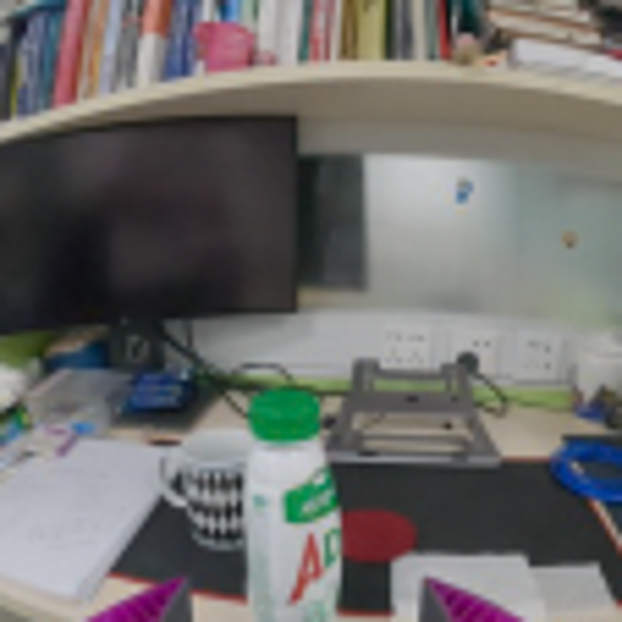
(1) What's the depth to point (344, 333)?
Solution: 82 centimetres
(2) please estimate depth for point (261, 52)
Solution: 61 centimetres
(3) Find the distance between point (96, 222) and the camera.
Solution: 72 centimetres
(4) What depth does the camera see point (206, 239) at?
Solution: 74 centimetres
